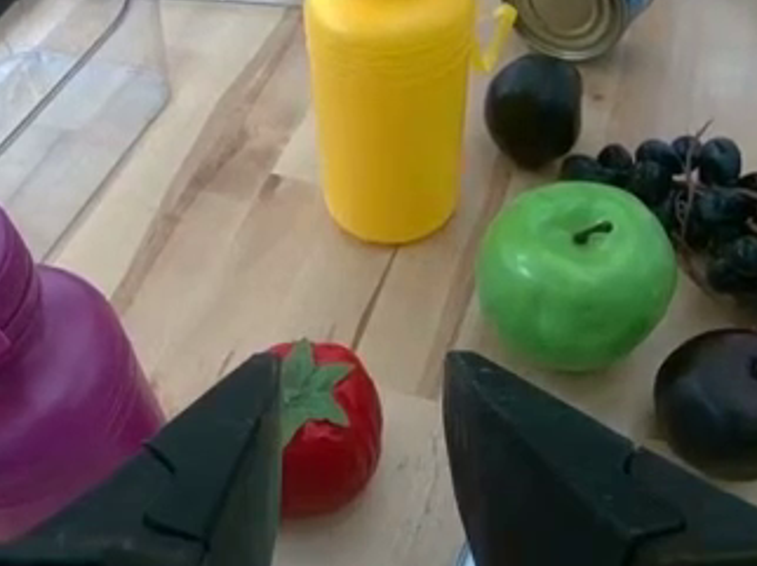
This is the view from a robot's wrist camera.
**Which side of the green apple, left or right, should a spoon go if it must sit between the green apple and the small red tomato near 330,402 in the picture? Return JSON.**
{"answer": "left"}

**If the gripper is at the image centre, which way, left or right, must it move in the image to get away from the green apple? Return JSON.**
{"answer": "left"}

